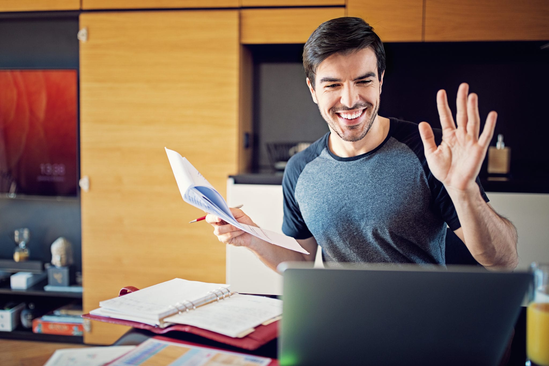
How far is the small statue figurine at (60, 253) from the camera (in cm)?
245.5
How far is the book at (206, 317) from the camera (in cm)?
82.7
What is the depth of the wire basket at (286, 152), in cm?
255.3
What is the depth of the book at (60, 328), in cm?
242.4
